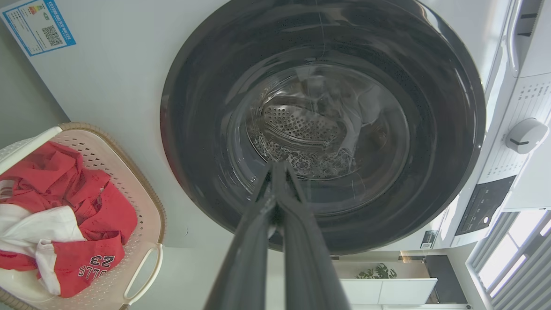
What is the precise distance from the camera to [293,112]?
1.293 ft

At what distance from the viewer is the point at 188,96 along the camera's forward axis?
33.5cm

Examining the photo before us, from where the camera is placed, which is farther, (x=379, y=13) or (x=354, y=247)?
(x=354, y=247)

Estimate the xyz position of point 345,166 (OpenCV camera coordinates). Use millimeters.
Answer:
(131, 22, 426)

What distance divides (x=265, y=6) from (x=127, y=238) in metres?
0.48

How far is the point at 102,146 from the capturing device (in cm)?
37.7

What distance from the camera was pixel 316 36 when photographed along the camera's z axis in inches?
11.05

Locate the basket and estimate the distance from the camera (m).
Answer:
[114, 169], 0.406 m

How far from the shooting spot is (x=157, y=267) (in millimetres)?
417

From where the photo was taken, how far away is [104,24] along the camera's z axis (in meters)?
0.31

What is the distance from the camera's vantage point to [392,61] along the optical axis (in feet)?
0.92

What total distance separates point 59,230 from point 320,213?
1.470ft

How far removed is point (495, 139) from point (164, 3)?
0.54 m

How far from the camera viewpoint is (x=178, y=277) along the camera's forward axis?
0.78 m

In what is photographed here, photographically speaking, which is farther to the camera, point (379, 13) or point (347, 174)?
point (347, 174)

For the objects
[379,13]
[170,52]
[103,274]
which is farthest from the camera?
[103,274]

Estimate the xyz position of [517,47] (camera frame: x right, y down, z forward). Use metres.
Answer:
(0.321, -0.144, 0.286)

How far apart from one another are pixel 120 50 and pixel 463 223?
0.72 meters
